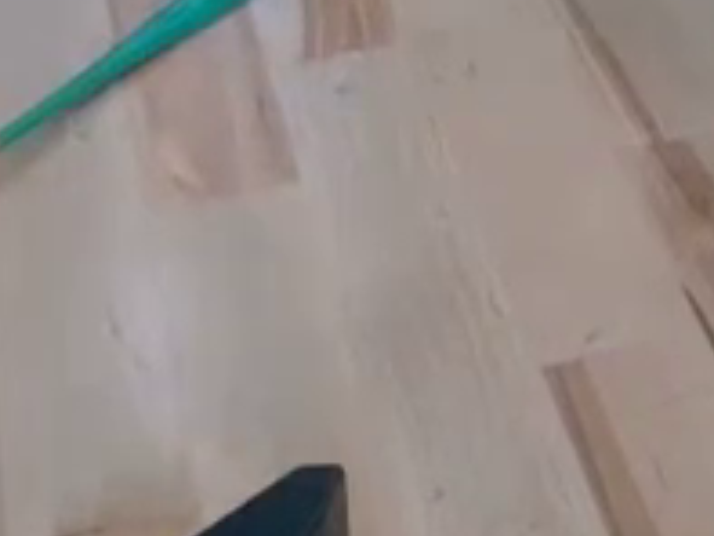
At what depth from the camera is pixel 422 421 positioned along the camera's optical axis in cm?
28.8

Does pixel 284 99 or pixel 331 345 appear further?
pixel 284 99

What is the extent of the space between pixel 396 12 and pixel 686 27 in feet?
0.303

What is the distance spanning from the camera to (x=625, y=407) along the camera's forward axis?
28.5 cm

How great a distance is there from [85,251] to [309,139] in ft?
0.233

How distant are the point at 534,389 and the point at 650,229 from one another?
61 mm

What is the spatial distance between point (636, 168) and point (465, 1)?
0.089 meters

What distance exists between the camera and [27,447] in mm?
295

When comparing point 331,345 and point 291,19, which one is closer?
point 331,345

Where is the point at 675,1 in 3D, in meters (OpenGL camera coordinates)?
(0.104, 0.086, -0.379)

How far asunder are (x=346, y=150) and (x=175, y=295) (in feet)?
0.218

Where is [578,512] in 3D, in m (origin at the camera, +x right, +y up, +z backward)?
(0.051, -0.057, -0.269)

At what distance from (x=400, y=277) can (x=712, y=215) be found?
0.088m

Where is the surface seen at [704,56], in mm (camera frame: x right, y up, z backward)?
(108, 66, -361)

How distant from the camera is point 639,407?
0.285 meters

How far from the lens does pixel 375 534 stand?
10.67 inches

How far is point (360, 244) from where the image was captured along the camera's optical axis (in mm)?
325

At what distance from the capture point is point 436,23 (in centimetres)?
38.0

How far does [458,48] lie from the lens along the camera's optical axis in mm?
372

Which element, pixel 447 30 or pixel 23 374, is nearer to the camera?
pixel 23 374

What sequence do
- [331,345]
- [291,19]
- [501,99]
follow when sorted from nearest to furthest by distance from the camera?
[331,345]
[501,99]
[291,19]

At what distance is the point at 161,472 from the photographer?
287 mm

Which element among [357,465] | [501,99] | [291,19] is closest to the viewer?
[357,465]
